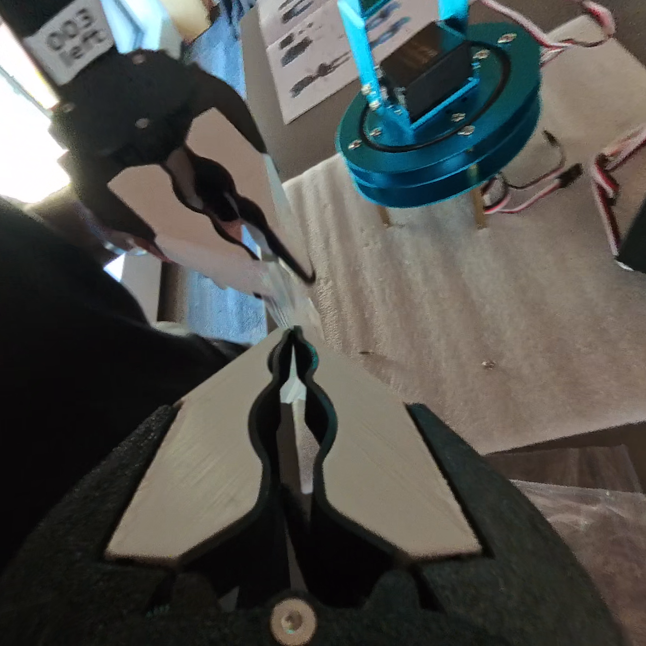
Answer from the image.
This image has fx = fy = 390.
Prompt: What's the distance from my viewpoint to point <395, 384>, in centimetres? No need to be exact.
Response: ~25 cm

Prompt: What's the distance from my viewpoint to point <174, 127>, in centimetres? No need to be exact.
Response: ~20 cm

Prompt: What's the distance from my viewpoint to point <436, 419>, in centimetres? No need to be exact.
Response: ~9 cm

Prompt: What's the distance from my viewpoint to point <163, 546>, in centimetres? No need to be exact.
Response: ~6 cm

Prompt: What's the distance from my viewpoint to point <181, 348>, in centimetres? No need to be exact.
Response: ~32 cm

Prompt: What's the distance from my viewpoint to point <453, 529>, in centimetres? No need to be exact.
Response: ~6 cm

